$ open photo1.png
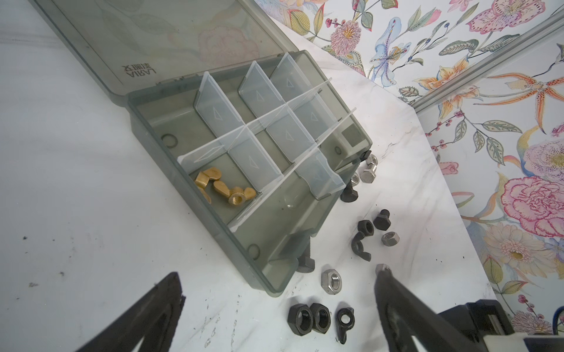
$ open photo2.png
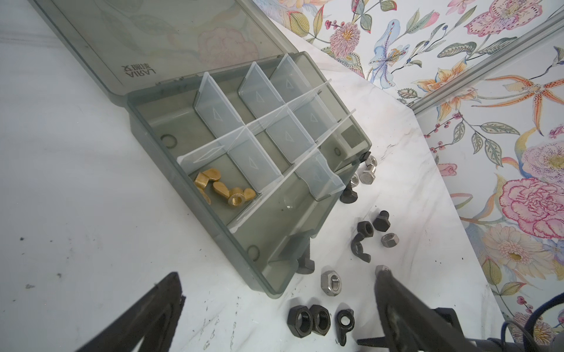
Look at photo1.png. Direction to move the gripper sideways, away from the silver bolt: left.
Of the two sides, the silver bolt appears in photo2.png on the right.
